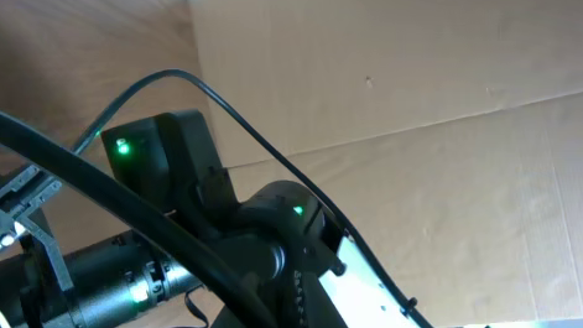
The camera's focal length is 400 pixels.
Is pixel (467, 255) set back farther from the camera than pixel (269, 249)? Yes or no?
Yes
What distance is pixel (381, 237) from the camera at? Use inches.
33.2
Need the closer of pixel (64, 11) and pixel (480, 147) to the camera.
pixel (64, 11)
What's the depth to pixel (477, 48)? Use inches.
29.6
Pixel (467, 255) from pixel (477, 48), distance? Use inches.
15.7
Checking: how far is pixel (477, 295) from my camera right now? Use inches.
31.6
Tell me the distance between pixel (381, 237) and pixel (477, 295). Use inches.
8.3
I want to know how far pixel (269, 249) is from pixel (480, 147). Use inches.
25.7
